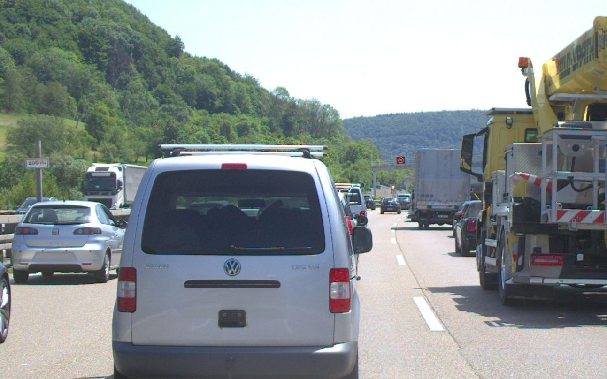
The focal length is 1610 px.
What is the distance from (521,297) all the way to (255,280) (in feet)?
37.6

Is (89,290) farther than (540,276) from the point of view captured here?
Yes

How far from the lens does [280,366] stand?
10.5 metres

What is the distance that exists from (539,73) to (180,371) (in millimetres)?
16423

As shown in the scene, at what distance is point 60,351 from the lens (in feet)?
51.8

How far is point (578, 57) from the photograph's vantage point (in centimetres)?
2342

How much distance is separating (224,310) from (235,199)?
74cm

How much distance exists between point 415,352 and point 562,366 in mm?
1670

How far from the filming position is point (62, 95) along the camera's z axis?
138ft

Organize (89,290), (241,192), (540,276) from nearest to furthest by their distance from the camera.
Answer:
(241,192), (540,276), (89,290)

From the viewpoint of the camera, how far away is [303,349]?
10.6 metres

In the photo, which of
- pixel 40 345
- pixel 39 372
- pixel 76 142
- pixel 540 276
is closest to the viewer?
pixel 39 372

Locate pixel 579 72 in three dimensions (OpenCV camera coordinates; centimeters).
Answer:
(401, -169, 2333)

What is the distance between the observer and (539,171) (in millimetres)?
21355

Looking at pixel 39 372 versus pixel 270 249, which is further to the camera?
pixel 39 372

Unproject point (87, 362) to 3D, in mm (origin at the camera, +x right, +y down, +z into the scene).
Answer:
(-1979, 1574, 14752)

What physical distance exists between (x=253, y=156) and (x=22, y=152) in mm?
30587

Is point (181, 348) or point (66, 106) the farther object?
point (66, 106)

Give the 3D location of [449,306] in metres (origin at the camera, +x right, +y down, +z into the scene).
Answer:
(2.01, 1.61, 22.12)

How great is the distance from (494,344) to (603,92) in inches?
226

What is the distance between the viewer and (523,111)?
26.6 metres

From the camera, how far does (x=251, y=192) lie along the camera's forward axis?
12.7 meters

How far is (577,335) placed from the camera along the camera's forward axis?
17.8 metres
